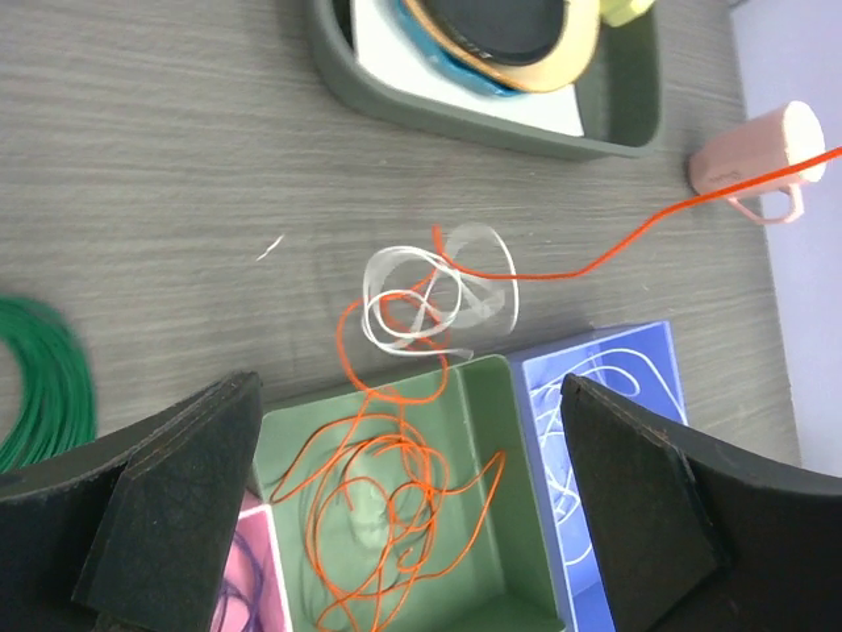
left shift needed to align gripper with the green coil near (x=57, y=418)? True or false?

true

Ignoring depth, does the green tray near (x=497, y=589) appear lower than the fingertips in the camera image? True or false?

true

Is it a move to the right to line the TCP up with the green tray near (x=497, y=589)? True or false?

true

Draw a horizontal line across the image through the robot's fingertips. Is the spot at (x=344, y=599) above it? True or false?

false

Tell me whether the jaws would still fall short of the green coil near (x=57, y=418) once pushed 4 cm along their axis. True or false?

true

